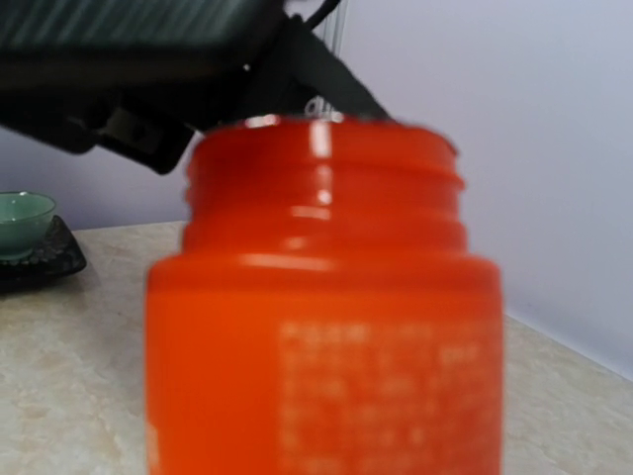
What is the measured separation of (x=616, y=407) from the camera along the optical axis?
470 mm

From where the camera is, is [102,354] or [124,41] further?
[102,354]

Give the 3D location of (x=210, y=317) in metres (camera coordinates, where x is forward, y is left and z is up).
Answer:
(0.053, 0.011, -0.008)

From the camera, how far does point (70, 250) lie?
1.975ft

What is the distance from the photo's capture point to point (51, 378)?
15.62 inches

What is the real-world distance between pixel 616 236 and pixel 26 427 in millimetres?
642

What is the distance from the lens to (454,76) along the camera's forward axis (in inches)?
28.39

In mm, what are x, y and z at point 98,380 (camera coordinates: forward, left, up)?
(407, 184, -123)

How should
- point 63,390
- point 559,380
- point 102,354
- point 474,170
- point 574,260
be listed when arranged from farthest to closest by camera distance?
point 474,170, point 574,260, point 559,380, point 102,354, point 63,390

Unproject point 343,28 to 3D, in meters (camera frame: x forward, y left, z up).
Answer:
(0.896, -0.060, 0.389)

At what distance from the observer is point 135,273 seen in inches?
23.98

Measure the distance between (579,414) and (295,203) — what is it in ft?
1.681

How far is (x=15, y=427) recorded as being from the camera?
13.20 inches

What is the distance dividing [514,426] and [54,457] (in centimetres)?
38.5

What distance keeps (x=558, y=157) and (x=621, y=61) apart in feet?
0.471

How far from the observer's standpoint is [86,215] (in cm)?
75.2

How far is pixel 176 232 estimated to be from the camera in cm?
76.7

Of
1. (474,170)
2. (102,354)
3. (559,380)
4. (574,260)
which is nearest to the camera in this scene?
(102,354)

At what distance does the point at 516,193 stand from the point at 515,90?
141 mm

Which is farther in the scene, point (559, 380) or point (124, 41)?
point (559, 380)

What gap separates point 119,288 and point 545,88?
590 mm

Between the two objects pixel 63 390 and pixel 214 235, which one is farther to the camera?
pixel 63 390

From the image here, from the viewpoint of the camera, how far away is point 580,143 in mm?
583
